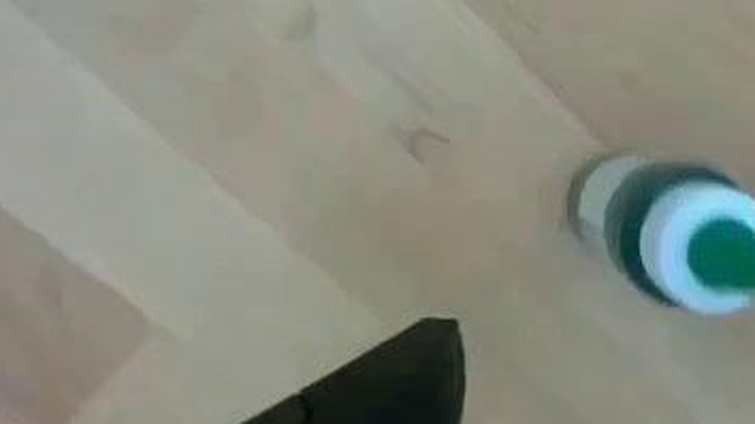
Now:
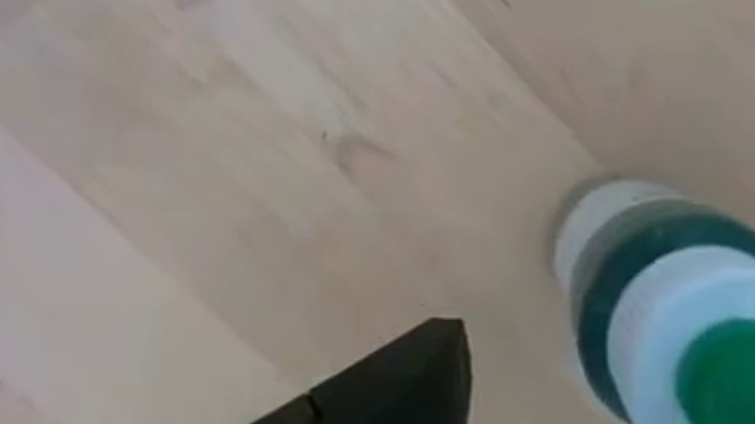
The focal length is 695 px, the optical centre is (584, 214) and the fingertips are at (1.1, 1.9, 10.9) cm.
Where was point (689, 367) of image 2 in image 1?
[693, 250]
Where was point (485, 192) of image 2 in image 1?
[519, 168]
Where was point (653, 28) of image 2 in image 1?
[638, 42]
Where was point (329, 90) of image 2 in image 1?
[402, 96]
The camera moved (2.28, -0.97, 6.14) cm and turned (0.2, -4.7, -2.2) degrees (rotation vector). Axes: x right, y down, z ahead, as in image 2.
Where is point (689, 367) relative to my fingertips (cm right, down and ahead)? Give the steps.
In image 1: (693, 250)
Lens distortion: small
Corrected for the turn = (693, 250) rotated by (-0.2, 4.7, 2.2) degrees = (751, 258)
Disparity in y = 258 - 367 = -109 px
Pixels from centre = 258 - 214 = 44 px
Depth = (focal length × move down - pixels from centre × move ahead) / disparity = (695 × (-0.97) - 44 × 6.14) / (-109) = (-674.15 - 270.16) / (-109) = -944.31 / (-109) = 8.7 cm
Right of the camera = (x - centre x) × depth / focal length = (689 - 584) × 8.7 / 695 = 1.3 cm
Down from the camera = (y - centre y) × depth / focal length = (367 - 214) × 8.7 / 695 = 1.9 cm
Offset = (right, down, depth) - fingertips = (1.3, 1.9, 8.7) - (1.1, 1.9, 10.9) = (0.2, 0.0, -2.2) cm
Between the fingers? yes
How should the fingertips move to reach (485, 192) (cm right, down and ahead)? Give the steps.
In image 1: (519, 168)
Lens distortion: small
Corrected for the turn = (519, 168) rotated by (-0.2, 4.7, 2.2) degrees = (578, 169)
Disparity in x = 578 - 485 = 93 px
Pixels from centre = 578 - 584 = -6 px
Depth = (focal length × move right - pixels from centre × move ahead) / disparity = (695 × 2.28 - (-6) × 6.14) / 93 = (1584.6 - (-36.84)) / 93 = 1621.44 / 93 = 17.4 cm
Right of the camera = (x - centre x) × depth / focal length = (485 - 584) × 17.4 / 695 = -2.5 cm
Down from the camera = (y - centre y) × depth / focal length = (192 - 214) × 17.4 / 695 = -0.6 cm
Offset = (right, down, depth) - fingertips = (-2.5, -0.6, 17.4) - (1.1, 1.9, 10.9) = (-3.6, -2.5, 6.5) cm
Between the fingers? no
